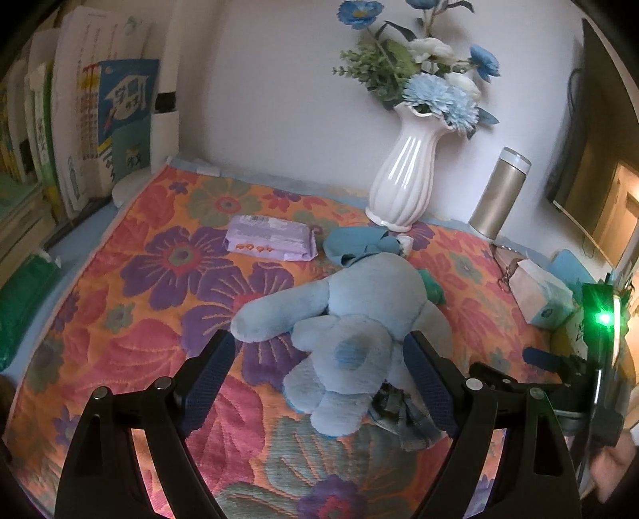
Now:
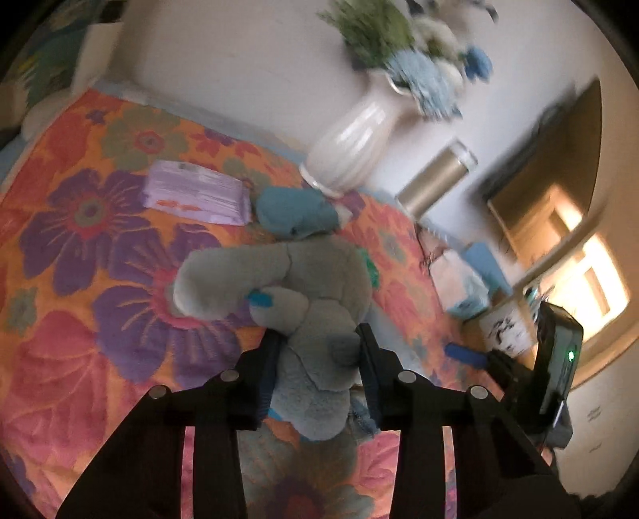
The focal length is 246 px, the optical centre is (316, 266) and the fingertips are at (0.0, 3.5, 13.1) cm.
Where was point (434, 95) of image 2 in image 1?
[452, 107]
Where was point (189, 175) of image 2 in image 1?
[261, 224]
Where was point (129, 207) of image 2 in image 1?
[215, 252]
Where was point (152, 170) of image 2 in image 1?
[231, 224]
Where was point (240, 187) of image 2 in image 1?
[307, 230]
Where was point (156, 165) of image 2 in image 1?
[234, 219]
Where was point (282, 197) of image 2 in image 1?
[347, 235]
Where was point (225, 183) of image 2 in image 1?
[293, 227]
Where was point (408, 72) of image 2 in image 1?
[421, 94]
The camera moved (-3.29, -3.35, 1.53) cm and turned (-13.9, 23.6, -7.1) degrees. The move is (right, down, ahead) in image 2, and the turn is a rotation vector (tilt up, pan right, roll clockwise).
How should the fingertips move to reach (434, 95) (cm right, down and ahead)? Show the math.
Match in image 1: (452, 107)
Lens distortion: too large to triangulate
Estimated depth ~ 20.1 cm
Right of the camera ~ 13.1 cm
Down from the camera ~ -19.1 cm
Offset = (right, down, depth) - fingertips = (13.1, -19.1, 20.1) - (0.0, 3.5, 13.1) = (13.1, -22.6, 7.0) cm
Is that point where the fingertips would close? no
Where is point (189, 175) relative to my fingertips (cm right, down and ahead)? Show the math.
Match in image 1: (261, 224)
Lens distortion: too large to triangulate
Estimated depth ~ 15.9 cm
Right of the camera ~ -9.7 cm
Down from the camera ~ -6.9 cm
Offset = (right, down, depth) - fingertips = (-9.7, -6.9, 15.9) - (0.0, 3.5, 13.1) = (-9.7, -10.4, 2.8) cm
Is that point where the fingertips would close? no
